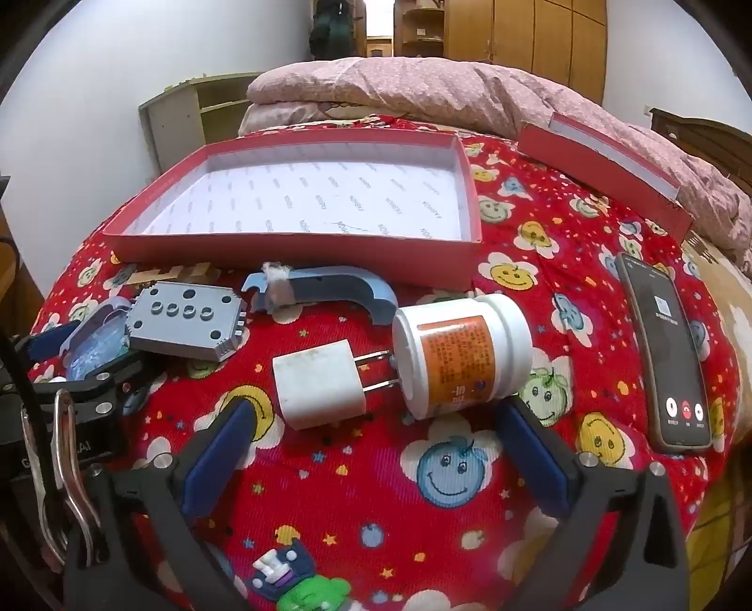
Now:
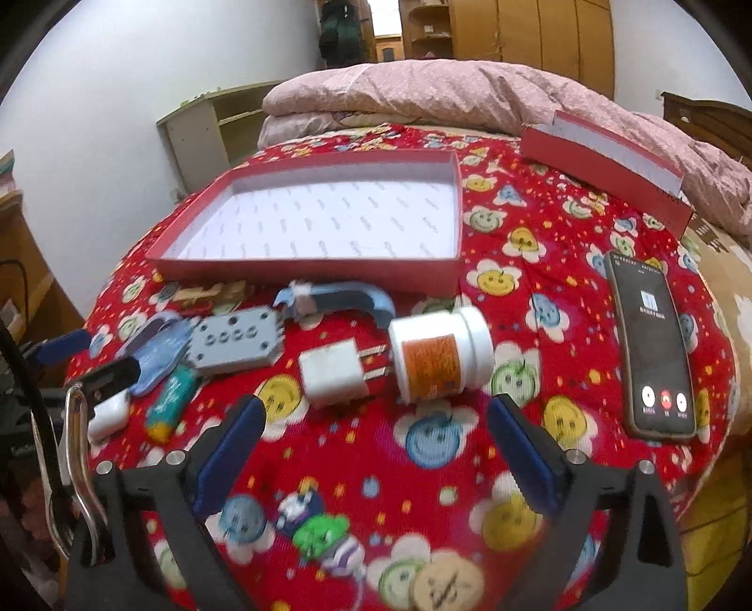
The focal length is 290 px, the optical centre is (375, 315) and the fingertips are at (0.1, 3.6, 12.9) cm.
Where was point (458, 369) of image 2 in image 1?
[492, 366]
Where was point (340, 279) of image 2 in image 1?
[326, 263]
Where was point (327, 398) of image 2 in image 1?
[311, 417]
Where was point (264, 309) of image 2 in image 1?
[227, 292]
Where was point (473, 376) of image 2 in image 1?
[508, 379]
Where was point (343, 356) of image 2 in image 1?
[333, 360]
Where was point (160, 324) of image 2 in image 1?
[109, 311]
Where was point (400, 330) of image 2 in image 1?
[415, 315]
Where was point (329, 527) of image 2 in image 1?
[325, 595]
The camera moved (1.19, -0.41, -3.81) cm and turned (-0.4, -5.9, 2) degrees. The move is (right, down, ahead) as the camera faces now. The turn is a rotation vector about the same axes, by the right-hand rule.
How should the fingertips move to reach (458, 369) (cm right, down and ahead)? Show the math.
Match in image 1: (492, 366)
Lens distortion: small
Without the rotation = (492, 366) rotated by (0.4, 5.9, -2) degrees = (530, 362)
Shift in x = 530 - 458 = 72 px
Pixels from centre = 530 - 375 = 155 px
Depth = (focal length · move right - pixels from centre · move ahead) / shift = (290 · 1.19 - 155 · (-3.81)) / 72 = (345.1 - (-590.55)) / 72 = 935.65 / 72 = 13.0 cm
Right of the camera ≈ 3.9 cm
Down from the camera ≈ 2.5 cm
From the fingertips = (right, down, depth) - fingertips = (3.9, 2.5, 13.0) - (0.1, 3.6, 12.9) = (3.8, -1.1, 0.1) cm
Is that point where the fingertips would close? maybe
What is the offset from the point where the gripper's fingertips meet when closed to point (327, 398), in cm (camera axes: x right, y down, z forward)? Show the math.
Match in image 1: (311, 417)
Lens distortion: small
Without the rotation = (311, 417) rotated by (0.4, 5.9, -2) degrees = (345, 415)
Shift in x = 345 - 327 = 18 px
Pixels from centre = 345 - 375 = -30 px
Depth = (focal length · move right - pixels from centre · move ahead) / shift = (290 · 1.19 - (-30) · (-3.81)) / 18 = (345.1 - 114.3) / 18 = 230.8 / 18 = 12.8 cm
Right of the camera ≈ -2.2 cm
Down from the camera ≈ 3.8 cm
From the fingertips = (right, down, depth) - fingertips = (-2.2, 3.8, 12.8) - (0.1, 3.6, 12.9) = (-2.3, 0.2, -0.1) cm
Is that point where the fingertips would close? maybe
